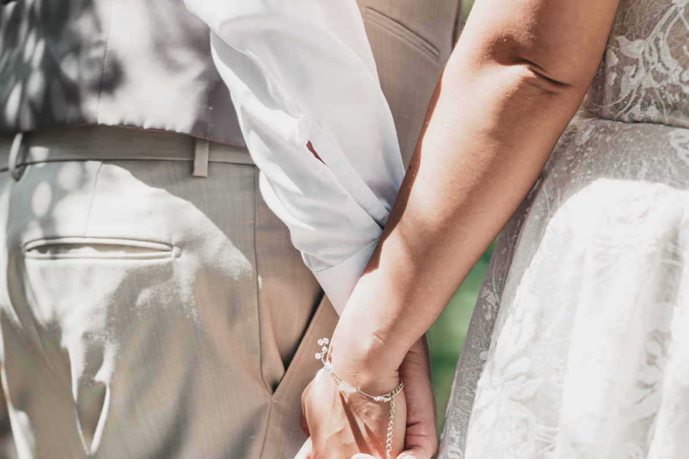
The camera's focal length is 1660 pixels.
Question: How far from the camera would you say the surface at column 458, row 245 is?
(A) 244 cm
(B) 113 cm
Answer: (B)

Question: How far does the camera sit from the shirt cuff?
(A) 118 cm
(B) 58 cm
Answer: (A)

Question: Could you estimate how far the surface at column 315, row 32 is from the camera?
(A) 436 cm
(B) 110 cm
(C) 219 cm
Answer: (B)

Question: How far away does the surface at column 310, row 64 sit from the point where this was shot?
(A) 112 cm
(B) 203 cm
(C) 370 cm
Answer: (A)

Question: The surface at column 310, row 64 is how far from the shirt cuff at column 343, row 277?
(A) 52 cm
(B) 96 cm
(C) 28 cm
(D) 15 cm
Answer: (D)

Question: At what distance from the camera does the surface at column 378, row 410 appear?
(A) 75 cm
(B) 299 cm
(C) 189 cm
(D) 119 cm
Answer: (D)

